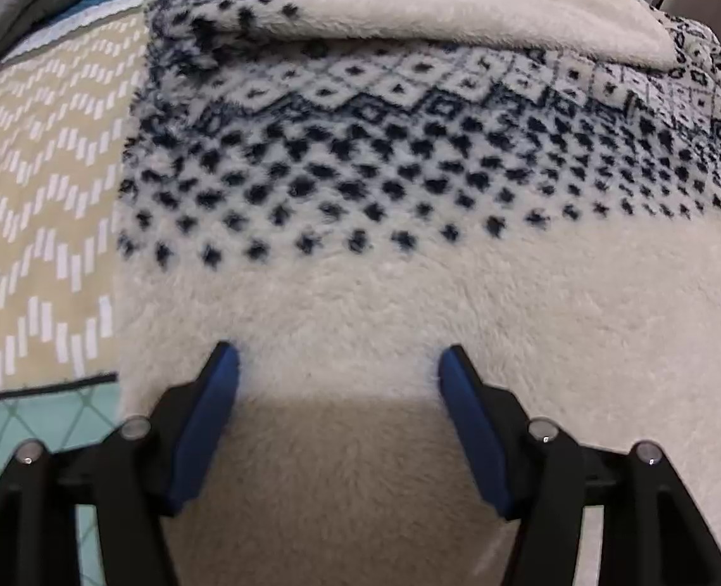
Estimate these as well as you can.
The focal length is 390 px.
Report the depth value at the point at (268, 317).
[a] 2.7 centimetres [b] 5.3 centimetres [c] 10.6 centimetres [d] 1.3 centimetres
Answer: c
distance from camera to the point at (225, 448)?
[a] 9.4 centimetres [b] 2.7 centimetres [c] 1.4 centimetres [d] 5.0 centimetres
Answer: a
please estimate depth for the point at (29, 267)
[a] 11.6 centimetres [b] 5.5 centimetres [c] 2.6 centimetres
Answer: a
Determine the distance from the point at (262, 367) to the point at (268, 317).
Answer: 1.4 centimetres
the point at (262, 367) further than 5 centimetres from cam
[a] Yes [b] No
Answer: a
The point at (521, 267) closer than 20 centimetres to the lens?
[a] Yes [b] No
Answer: a
